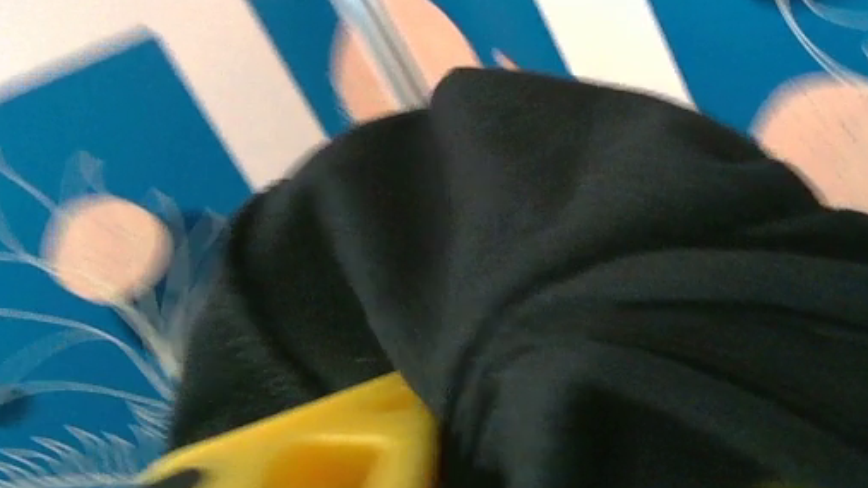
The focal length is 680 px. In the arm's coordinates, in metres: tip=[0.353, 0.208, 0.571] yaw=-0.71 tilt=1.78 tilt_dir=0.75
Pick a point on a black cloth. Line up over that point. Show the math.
Black cloth: at (637, 329)
Where the gripper would land: (509, 398)
Offset right in the picture ≈ 0.021 m
Offset up in the picture ≈ -0.019 m, ignoring height (the point only appears above the landing spot because of the viewpoint)
Picture right, in the arm's axes = (cos(yaw), sin(yaw)) = (cos(-0.71), sin(-0.71)) = (0.758, -0.652)
Picture up, in the arm's axes = (-sin(yaw), cos(yaw)) = (0.652, 0.758)
Move = offset right * picture right + offset up * picture up = 0.021 * (0.758, -0.652) + (-0.019) * (0.652, 0.758) = (0.004, -0.028) m
Goal = tip + move = (0.353, 0.208) + (0.004, -0.028) = (0.357, 0.180) m
Distance to move = sqrt(0.004^2 + (-0.028)^2) = 0.028 m
Lined up to begin with (within 0.02 m)? 0.028 >= 0.02, so no
